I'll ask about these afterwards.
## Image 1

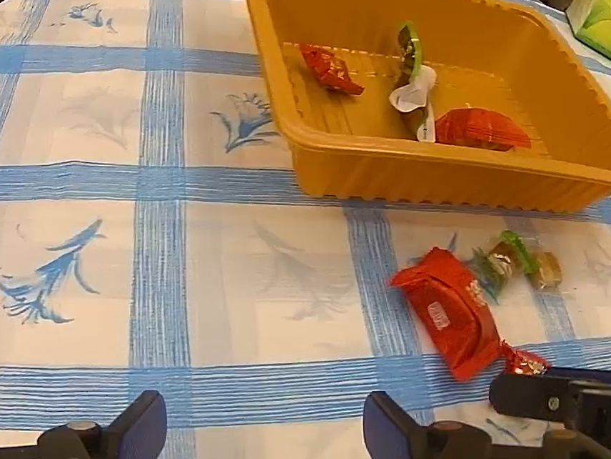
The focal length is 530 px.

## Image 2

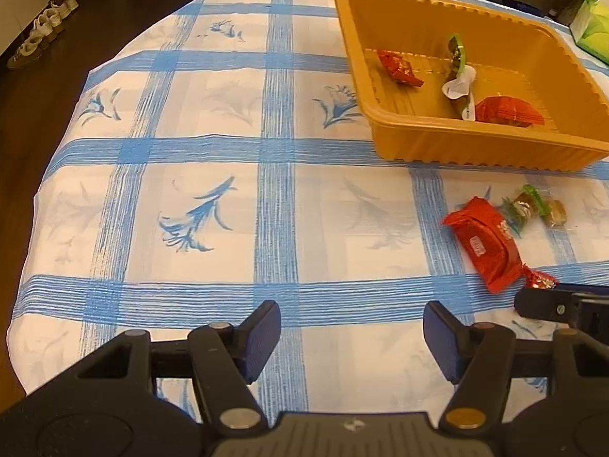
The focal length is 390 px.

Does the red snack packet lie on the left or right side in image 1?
Right

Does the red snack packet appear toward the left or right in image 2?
Right

